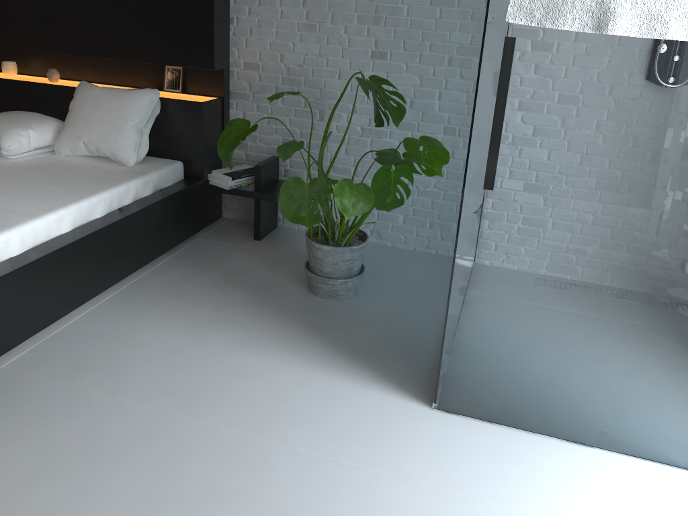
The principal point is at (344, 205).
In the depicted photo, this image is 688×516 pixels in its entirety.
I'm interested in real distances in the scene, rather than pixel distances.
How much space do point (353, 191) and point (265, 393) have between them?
79 centimetres

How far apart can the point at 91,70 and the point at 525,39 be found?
2.91 metres

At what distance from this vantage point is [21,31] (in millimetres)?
3604

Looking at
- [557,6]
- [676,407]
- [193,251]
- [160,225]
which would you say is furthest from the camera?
[193,251]

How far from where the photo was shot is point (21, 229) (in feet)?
7.54

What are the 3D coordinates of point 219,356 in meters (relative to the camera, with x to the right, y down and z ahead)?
(-0.49, 0.59, 2.31)

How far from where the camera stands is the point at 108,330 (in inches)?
95.9

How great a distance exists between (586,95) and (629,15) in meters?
0.23

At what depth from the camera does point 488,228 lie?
6.02 feet

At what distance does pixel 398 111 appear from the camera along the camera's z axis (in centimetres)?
249

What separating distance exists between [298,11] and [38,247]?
180cm

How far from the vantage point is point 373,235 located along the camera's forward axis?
3501 mm

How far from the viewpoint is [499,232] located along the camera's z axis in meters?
1.83

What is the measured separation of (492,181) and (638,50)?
20.5 inches

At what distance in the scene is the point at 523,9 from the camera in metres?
1.62

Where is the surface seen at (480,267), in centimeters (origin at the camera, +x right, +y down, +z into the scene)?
(43, 20, 188)

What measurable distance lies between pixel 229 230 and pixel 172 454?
186 cm

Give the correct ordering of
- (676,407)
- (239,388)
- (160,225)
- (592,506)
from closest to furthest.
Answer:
(592,506)
(676,407)
(239,388)
(160,225)

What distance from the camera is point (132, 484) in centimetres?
169

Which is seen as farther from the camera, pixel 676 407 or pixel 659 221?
pixel 676 407

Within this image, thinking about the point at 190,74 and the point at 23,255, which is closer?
the point at 23,255

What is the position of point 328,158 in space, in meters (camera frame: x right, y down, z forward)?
(-0.09, -0.27, 3.45)

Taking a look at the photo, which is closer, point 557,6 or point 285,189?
point 557,6
